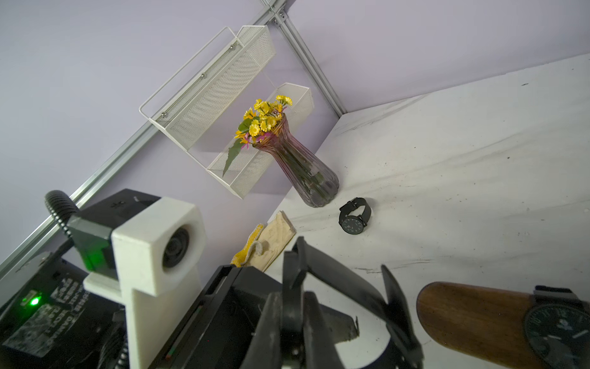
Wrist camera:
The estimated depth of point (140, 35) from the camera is 48.9 centimeters.
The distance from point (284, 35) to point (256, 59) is 25.3 centimeters.
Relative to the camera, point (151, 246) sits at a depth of 7.8 centimeters.
